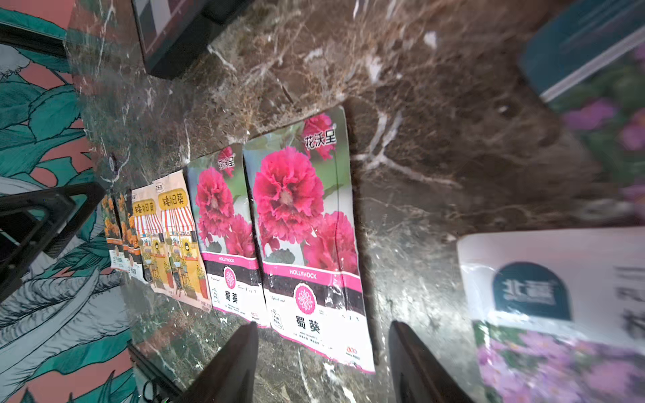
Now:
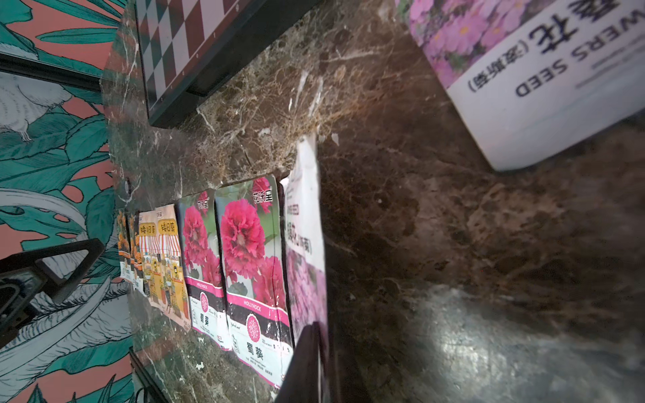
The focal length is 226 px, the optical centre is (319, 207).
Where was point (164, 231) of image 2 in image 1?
[166, 206]
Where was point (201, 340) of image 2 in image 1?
[223, 320]
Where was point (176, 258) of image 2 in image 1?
[187, 233]
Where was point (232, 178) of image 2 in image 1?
[265, 124]
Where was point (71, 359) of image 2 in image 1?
[63, 359]
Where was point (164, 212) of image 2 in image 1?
[166, 183]
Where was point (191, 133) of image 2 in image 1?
[201, 80]
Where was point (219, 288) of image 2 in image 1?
[252, 259]
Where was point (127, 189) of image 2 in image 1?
[112, 166]
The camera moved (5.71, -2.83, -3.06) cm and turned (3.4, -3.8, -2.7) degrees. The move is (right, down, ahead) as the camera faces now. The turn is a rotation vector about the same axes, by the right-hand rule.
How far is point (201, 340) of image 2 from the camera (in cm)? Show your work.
Match in image 1: (223, 320)
Lens distortion: small, but non-square pixels can throw off triangulation
Depth ≈ 31.6 cm
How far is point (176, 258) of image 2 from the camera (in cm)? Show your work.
Match in image 1: (187, 233)
Lens distortion: small
With the camera's turn undone = (187, 233) rotated by (-3.4, 3.8, 2.7) degrees = (204, 240)
Disparity in x = 204 - 176 = 28 px
Pixels from centre = 204 - 319 = -115 px
Depth = (focal length · move right - pixels from centre · move ahead) / disparity = (226 · 5.71 - (-115) · (-3.06)) / 28 = (1290.46 - 351.9) / 28 = 938.56 / 28 = 33.5 cm
